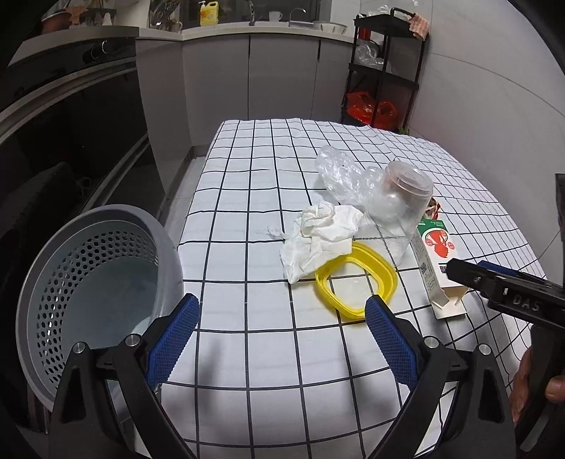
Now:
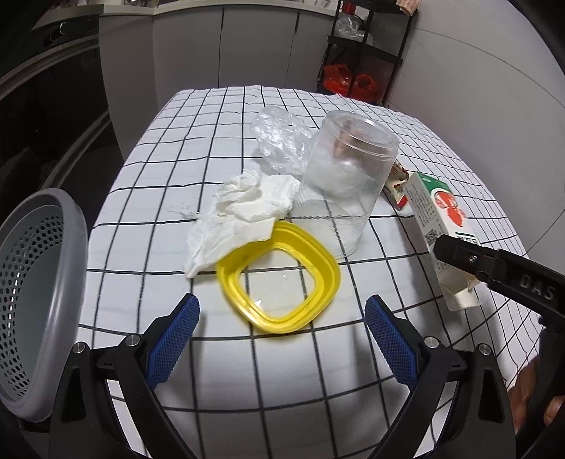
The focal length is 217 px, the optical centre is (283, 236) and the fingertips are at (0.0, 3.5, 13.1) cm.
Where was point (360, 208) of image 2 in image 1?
[402, 230]
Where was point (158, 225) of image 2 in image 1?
[249, 243]
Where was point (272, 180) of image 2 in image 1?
[339, 209]
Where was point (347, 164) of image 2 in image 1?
[392, 196]
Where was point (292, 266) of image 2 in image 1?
[361, 274]
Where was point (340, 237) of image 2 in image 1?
[390, 252]
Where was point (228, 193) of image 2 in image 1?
[308, 219]
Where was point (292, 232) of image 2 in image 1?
[361, 249]
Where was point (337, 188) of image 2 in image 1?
[385, 215]
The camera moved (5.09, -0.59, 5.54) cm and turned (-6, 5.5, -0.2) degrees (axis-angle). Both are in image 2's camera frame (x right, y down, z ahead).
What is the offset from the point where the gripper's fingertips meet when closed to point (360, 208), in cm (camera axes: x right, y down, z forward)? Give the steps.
In image 1: (402, 230)
Lens distortion: too large to triangulate
Estimated depth ≈ 13.4 cm
Right of the camera ≈ 5.1 cm
Down from the camera ≈ -1.8 cm
From the fingertips = (right, down, depth) - fingertips = (5.1, -1.8, 13.4) - (0.0, 3.5, 13.1) = (5.1, -5.3, 0.3) cm
Between the fingers? no
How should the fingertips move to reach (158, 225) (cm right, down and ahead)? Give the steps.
In image 1: (249, 243)
Lens distortion: too large to triangulate
Estimated depth ≈ 16.1 cm
Right of the camera ≈ -10.6 cm
Down from the camera ≈ -1.0 cm
From the fingertips = (right, down, depth) - fingertips = (-10.6, -1.0, 16.1) - (0.0, 3.5, 13.1) = (-10.6, -4.5, 3.0) cm
Between the fingers? no
